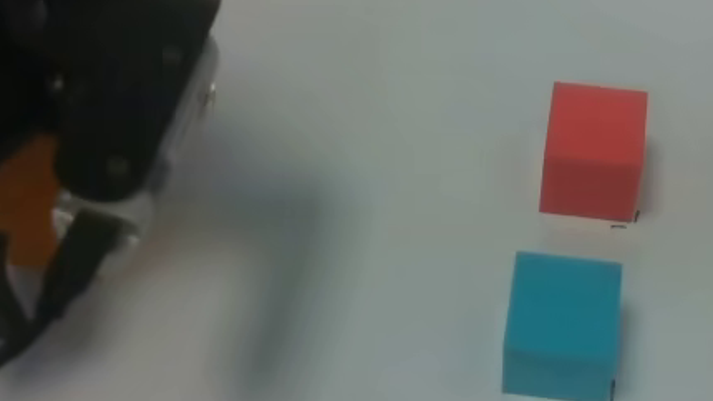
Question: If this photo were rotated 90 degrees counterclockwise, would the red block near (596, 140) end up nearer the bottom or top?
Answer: Top.

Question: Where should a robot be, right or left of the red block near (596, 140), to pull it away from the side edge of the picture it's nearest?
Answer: Left.

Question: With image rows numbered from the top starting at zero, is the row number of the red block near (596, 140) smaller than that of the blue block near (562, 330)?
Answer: Yes.

